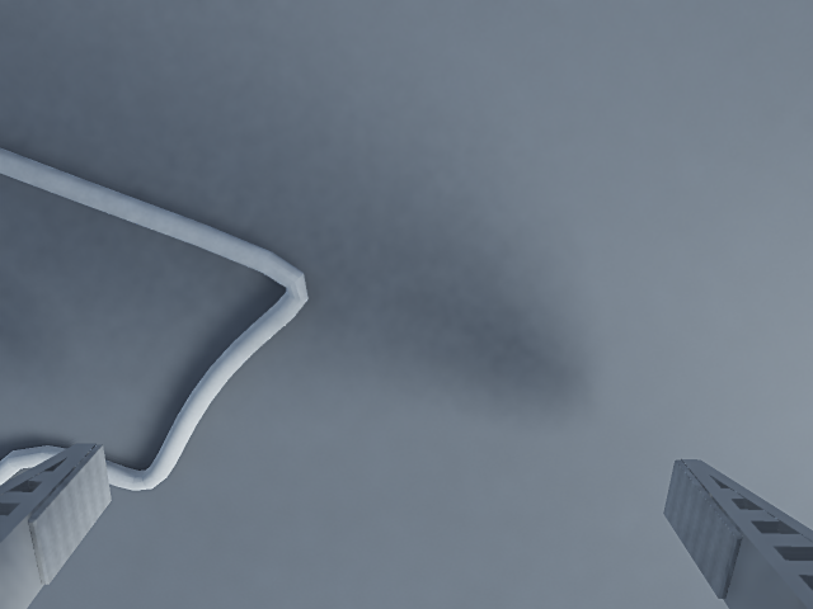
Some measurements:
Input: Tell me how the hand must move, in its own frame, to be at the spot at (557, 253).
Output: 3.3 cm to the right / 3.8 cm up / 2.0 cm forward
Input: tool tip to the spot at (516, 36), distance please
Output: 8.2 cm
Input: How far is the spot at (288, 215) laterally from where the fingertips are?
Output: 2.0 cm to the left
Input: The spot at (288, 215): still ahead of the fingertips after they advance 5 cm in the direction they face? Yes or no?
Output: no
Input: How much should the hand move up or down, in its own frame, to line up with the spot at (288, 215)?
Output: 4.5 cm up
